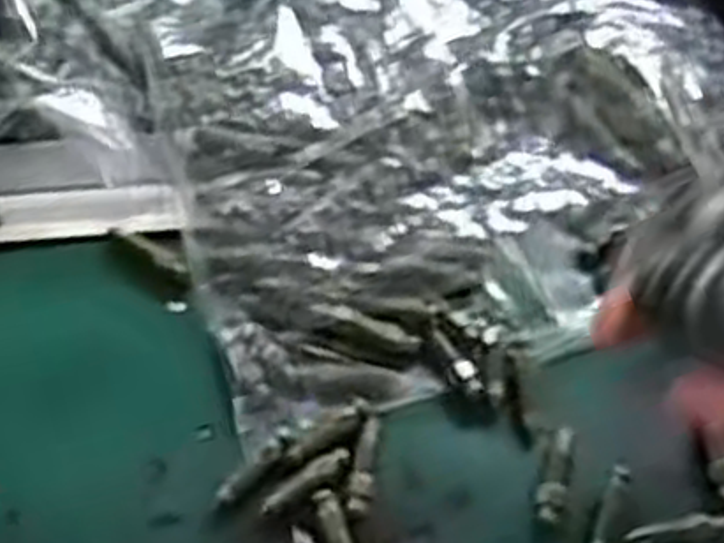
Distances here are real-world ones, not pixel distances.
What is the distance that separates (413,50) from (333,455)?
13.3 cm

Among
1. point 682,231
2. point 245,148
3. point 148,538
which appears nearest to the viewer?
point 682,231

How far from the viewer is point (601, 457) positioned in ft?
1.190

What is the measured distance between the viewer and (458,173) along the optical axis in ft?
1.271

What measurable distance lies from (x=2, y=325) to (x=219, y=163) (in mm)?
82

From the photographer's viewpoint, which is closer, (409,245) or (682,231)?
(682,231)

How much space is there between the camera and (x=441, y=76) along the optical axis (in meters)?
0.399

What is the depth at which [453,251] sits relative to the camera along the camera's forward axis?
379mm

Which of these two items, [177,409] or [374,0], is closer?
[177,409]

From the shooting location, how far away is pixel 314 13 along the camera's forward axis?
1.343 ft

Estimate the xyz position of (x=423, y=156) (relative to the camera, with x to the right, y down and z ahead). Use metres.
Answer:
(0.019, -0.035, 0.387)

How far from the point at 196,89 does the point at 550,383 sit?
13.9 cm

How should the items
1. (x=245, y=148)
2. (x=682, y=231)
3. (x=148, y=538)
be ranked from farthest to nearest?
(x=245, y=148)
(x=148, y=538)
(x=682, y=231)

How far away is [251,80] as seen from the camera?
1.291 feet

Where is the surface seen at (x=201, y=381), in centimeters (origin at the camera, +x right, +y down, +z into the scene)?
(-4.7, 3.2, 37.1)

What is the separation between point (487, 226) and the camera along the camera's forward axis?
37.8 cm

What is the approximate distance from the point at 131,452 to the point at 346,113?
0.122 meters

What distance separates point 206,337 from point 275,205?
0.045 m

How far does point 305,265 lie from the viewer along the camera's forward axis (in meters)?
0.371

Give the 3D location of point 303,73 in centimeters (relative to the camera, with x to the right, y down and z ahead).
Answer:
(-1.8, -6.3, 39.6)

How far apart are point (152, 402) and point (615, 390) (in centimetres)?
13.3

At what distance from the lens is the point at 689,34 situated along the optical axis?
413 mm

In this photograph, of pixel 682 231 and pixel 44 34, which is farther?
pixel 44 34
